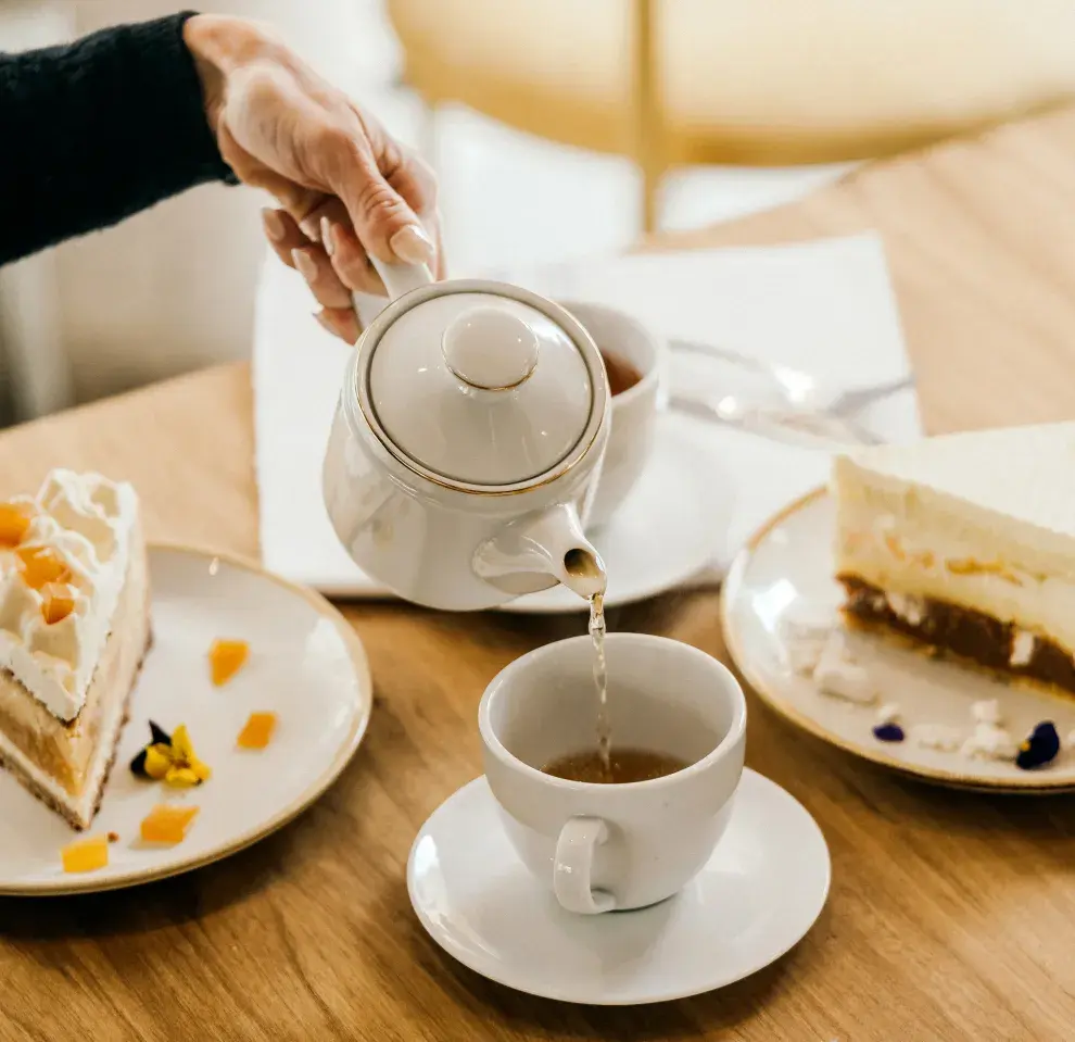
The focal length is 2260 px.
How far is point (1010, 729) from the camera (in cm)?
86.5
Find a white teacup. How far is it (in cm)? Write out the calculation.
Pixel: (615, 816)
Edges: (597, 912), (628, 634)
Size in the image = √((628 − 597)² + (912 − 634)²) = 280 px
True size ≈ 9.4 cm
Depth = focal length × true size ÷ size in the image = 2260 × 9.4 ÷ 280 = 75.9 cm
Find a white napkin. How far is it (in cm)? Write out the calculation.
Pixel: (655, 289)
Edges: (258, 441), (894, 316)
Size in the image = √((894 − 258)² + (441 − 316)²) = 648 px
True size ≈ 33.8 cm
Depth = focal length × true size ÷ size in the image = 2260 × 33.8 ÷ 648 = 117.9 cm
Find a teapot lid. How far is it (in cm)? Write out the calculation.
Pixel: (481, 384)
Edges: (359, 360), (605, 407)
Size in the image = √((605 − 359)² + (407 − 360)²) = 250 px
True size ≈ 8.2 cm
Depth = focal length × true size ÷ size in the image = 2260 × 8.2 ÷ 250 = 74.1 cm
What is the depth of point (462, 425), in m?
0.73
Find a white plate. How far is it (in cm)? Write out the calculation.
Pixel: (619, 943)
Edges: (417, 911), (824, 901)
Size in the image = √((824 − 417)² + (911 − 901)²) = 407 px
True size ≈ 13.9 cm
Depth = focal length × true size ÷ size in the image = 2260 × 13.9 ÷ 407 = 77.2 cm
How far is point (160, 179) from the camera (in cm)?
114.2
